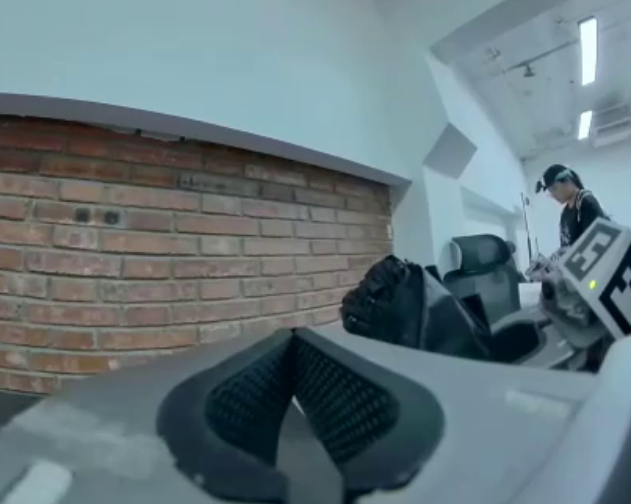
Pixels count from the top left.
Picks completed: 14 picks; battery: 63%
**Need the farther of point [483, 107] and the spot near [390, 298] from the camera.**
Point [483, 107].

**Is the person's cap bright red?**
No, the person's cap is dark, not bright red.

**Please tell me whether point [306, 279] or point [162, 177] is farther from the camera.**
Point [306, 279].

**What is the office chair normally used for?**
Sitting on

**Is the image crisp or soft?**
Somewhat soft and blurry

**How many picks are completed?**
14 picks

